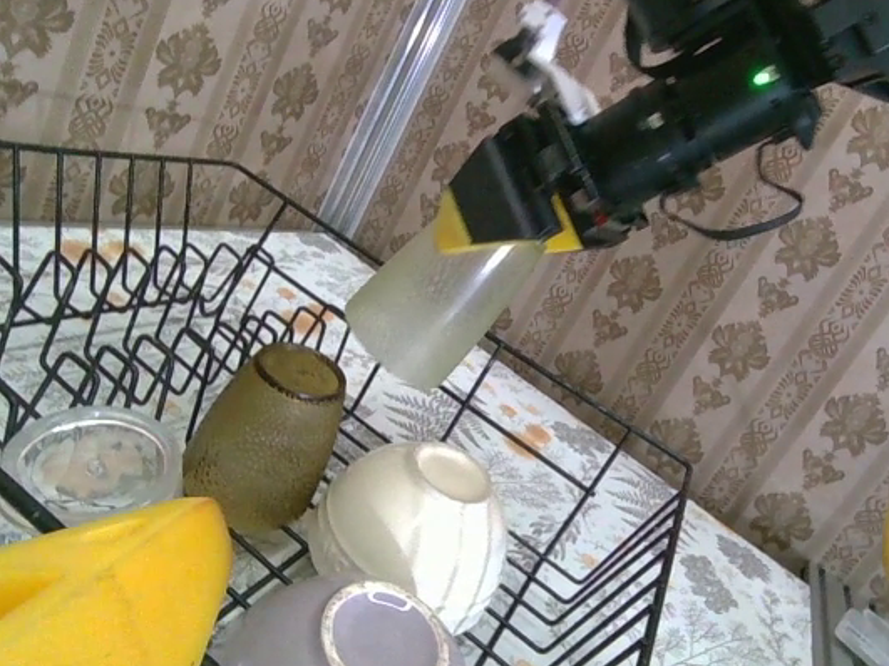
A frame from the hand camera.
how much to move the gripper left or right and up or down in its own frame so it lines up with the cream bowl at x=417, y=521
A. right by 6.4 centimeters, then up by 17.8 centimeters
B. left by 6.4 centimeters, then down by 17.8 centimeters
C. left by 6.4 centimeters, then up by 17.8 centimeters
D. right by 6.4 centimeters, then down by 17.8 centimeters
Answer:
B
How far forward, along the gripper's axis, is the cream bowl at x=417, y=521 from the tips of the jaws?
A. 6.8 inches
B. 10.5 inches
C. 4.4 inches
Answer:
A
